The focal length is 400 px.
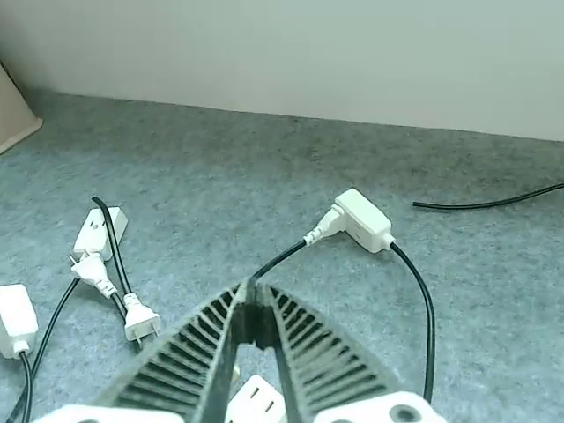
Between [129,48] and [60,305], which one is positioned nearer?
[60,305]

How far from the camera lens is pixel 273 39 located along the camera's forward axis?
436 mm

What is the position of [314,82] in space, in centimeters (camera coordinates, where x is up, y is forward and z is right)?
(14.9, 45.7, 2.6)

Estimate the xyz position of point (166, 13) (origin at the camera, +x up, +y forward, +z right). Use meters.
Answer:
(0.230, 0.462, -0.145)

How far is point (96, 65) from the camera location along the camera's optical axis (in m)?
0.56

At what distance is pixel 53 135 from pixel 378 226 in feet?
1.48

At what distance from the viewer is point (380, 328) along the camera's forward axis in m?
0.28

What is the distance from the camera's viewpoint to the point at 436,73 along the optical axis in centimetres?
39.6

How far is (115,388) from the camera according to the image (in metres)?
0.08

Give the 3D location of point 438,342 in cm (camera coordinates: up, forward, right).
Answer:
(-8.9, 27.2, 10.0)

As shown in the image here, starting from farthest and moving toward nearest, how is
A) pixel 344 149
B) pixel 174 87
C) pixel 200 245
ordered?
1. pixel 174 87
2. pixel 344 149
3. pixel 200 245

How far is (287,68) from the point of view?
1.499 ft

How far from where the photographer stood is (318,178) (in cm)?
40.1

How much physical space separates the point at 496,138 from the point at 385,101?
0.12 metres

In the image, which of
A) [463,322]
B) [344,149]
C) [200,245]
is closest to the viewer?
[463,322]

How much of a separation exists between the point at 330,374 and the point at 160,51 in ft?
1.69

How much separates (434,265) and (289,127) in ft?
0.79

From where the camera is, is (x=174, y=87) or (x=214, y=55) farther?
(x=174, y=87)

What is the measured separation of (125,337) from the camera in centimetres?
30.3

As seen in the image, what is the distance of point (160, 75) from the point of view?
1.764 ft

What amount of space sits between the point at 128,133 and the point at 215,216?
207mm

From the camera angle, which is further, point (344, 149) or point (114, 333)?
point (344, 149)
